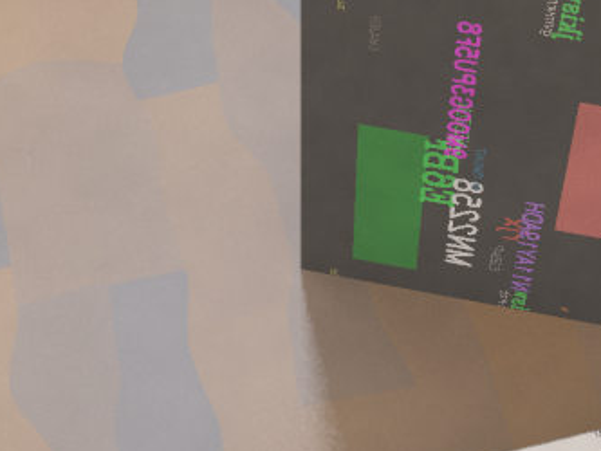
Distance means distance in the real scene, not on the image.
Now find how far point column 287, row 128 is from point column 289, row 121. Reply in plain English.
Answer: Around 0.3 centimeters, point to point.
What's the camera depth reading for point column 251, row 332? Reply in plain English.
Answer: The depth is 52.8 centimeters.
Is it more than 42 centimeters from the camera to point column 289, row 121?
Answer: Yes.
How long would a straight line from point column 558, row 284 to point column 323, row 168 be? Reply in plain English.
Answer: It's about 7.3 centimeters.
